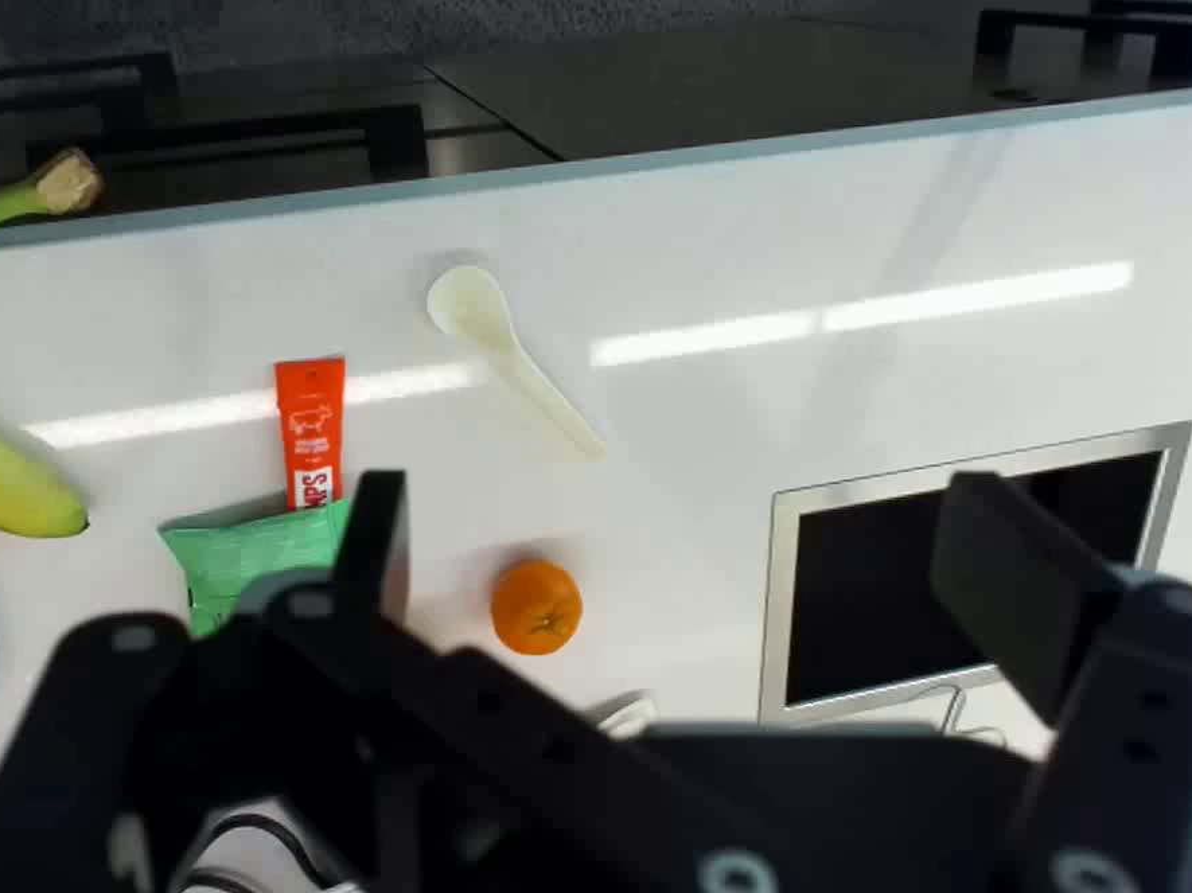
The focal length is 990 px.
Determine whether the loose orange at (537, 607) is narrower than 10 centimeters. True or false? true
distance camera the loose orange at (537, 607)
(Unit: cm) Estimated at 55.8 centimeters.
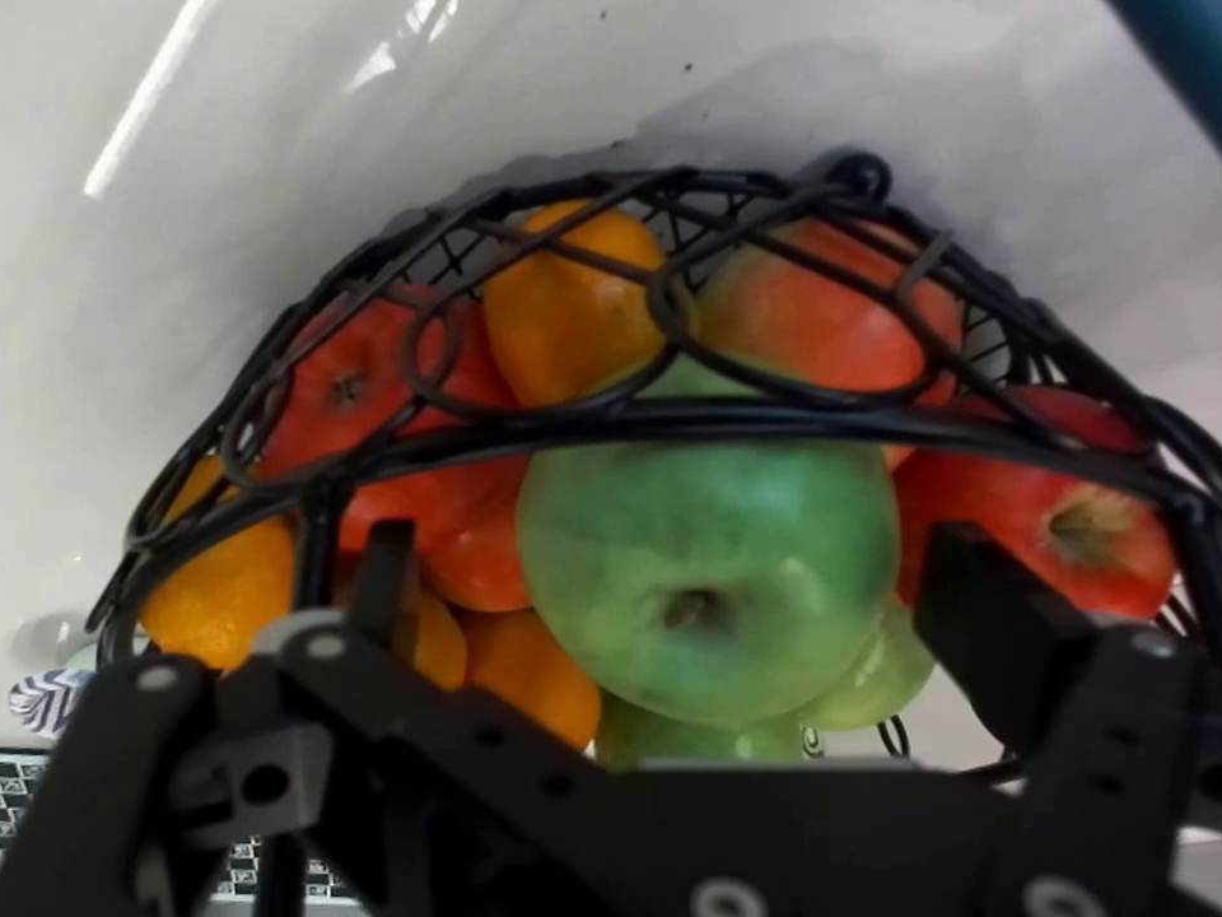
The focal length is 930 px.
Determine whether the light-green apple at (708, 575) is narrower than 4 centimeters. True or false? false
distance camera the light-green apple at (708, 575)
(Unit: cm) Estimated at 15.5 centimeters.
